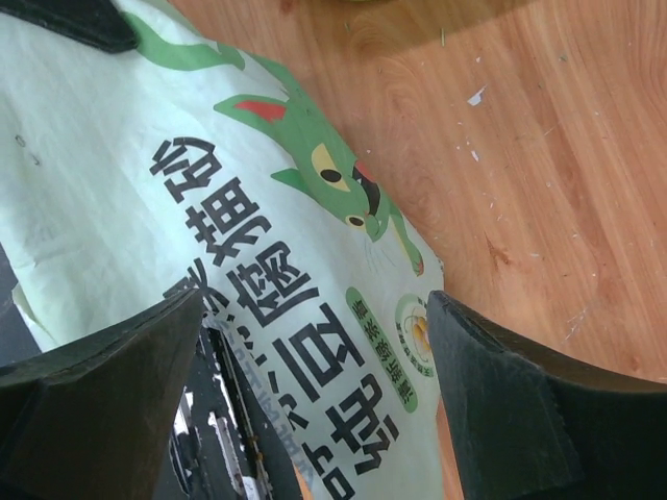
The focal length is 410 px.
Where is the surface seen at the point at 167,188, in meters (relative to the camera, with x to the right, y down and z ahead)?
(-0.065, -0.024, 0.162)

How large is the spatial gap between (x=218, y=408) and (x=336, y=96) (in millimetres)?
279

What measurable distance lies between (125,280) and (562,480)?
5.95 inches

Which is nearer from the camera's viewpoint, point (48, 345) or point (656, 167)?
point (48, 345)

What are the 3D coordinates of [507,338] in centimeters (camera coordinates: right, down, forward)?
(4.3, 2.2, 9.8)

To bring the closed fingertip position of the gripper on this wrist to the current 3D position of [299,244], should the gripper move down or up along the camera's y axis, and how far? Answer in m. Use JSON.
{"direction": "up", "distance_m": 0.021}

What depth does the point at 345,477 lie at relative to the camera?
0.151 meters

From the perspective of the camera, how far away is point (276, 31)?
0.334m

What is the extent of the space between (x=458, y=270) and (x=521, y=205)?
0.209 ft

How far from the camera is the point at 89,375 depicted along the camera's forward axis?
7.9cm

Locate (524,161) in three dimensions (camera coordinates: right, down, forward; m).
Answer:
(0.138, -0.061, 0.287)

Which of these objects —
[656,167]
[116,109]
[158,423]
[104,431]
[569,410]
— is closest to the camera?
[569,410]

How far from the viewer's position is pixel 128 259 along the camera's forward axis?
0.159 meters

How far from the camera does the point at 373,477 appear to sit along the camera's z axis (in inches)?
6.14

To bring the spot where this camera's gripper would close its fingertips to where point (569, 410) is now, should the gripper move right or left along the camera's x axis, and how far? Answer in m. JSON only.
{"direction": "right", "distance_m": 0.043}

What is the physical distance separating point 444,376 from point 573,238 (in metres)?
0.206

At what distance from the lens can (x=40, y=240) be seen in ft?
0.483

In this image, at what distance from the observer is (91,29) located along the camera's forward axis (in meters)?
0.161

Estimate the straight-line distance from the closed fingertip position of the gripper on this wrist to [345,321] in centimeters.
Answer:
1.9

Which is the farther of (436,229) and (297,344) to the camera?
(436,229)

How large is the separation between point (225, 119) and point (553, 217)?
0.762 feet

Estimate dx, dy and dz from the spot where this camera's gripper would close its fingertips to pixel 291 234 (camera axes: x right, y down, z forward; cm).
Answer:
(-0.9, -2.4, 1.2)

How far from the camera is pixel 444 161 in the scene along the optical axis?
300mm

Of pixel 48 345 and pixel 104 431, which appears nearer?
pixel 104 431

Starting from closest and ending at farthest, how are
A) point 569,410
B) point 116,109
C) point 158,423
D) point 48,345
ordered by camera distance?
point 569,410 < point 158,423 < point 48,345 < point 116,109

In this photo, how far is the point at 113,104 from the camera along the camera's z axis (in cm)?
16.6

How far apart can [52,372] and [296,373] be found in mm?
90
